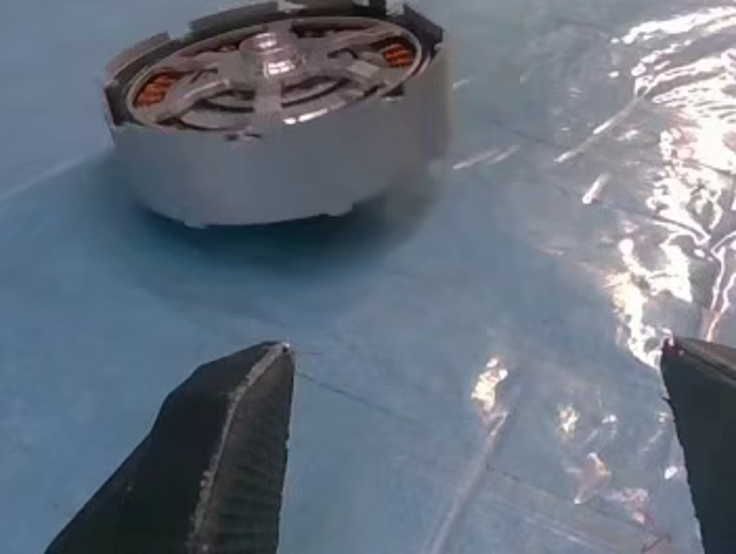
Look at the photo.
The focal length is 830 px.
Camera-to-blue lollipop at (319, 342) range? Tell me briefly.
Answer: I can't find the blue lollipop in this picture.
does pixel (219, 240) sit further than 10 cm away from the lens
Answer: Yes
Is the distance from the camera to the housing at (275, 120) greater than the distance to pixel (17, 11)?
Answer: No
